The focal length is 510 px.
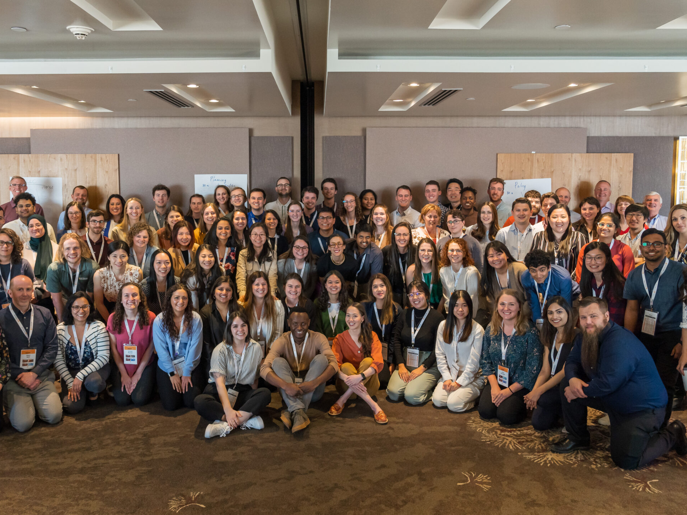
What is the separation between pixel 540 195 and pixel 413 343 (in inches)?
142

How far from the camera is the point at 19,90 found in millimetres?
5380

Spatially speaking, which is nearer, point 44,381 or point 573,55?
point 44,381

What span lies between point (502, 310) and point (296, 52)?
12.6ft

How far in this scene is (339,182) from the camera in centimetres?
781

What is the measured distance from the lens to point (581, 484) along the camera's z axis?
3153 mm

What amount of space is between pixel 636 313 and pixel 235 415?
10.3 feet

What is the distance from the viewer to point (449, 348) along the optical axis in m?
4.42

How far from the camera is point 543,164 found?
7.84 metres

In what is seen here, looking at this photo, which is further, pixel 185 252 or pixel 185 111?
pixel 185 111

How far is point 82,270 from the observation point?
14.8 ft

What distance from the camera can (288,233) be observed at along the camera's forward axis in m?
5.65

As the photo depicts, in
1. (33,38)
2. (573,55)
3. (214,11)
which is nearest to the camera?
(214,11)

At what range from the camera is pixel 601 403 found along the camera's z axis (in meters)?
3.45

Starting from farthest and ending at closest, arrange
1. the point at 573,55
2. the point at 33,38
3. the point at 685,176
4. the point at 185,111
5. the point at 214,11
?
1. the point at 685,176
2. the point at 185,111
3. the point at 573,55
4. the point at 33,38
5. the point at 214,11

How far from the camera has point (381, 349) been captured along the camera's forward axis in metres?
4.52

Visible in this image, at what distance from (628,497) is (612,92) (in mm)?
4574

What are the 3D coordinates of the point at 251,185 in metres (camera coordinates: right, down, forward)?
(-1.42, -1.11, 7.74)

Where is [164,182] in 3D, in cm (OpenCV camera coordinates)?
(-270, -114, 755)

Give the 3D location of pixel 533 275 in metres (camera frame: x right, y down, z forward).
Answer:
(1.53, 0.15, 4.22)

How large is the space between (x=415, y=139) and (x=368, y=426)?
195 inches

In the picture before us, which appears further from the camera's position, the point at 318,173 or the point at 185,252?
the point at 318,173

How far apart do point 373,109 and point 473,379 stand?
4175 mm
